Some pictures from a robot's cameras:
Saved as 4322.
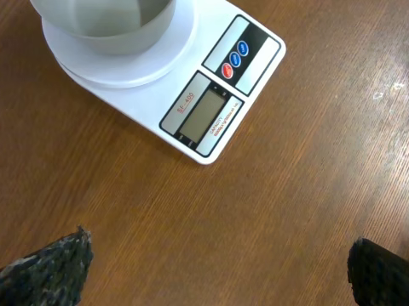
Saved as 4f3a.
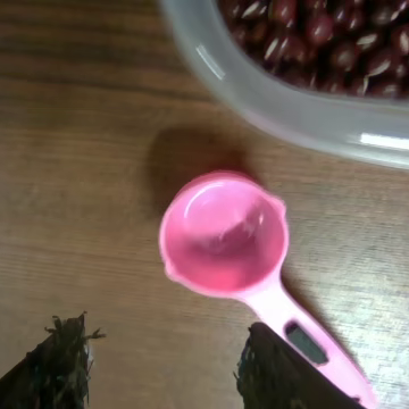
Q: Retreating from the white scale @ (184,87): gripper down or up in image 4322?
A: down
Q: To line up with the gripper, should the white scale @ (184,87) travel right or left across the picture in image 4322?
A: right
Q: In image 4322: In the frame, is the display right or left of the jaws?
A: left
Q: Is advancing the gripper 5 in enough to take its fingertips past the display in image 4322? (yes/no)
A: no
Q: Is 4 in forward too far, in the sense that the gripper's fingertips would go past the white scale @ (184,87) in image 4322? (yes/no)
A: no
